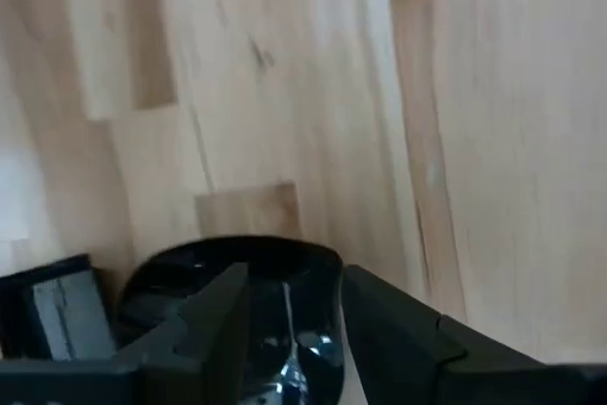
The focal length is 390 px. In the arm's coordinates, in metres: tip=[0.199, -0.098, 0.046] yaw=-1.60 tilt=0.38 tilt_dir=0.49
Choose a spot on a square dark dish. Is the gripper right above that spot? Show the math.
Square dark dish: pixel (49, 312)
Where the gripper would land: (310, 269)
Gap right in the image ≈ -0.119 m
Gap up in the image ≈ -0.025 m
Image right, in the arm's axes = (cos(yaw), sin(yaw)) = (cos(-1.60), sin(-1.60)) = (-0.029, -1.000)
Image up, in the arm's axes = (-sin(yaw), cos(yaw)) = (1.000, -0.029)
Move = gap right * image right + gap up * image up = -0.119 * (-0.029, -1.000) + (-0.025) * (1.000, -0.029) = (-0.022, 0.120) m
New position = tip + move = (0.199, -0.098) + (-0.022, 0.120) = (0.177, 0.022) m
Distance to move = sqrt((-0.022)^2 + 0.120^2) = 0.122 m
Lined up (within 0.02 m)? 0.122 >= 0.02, so no
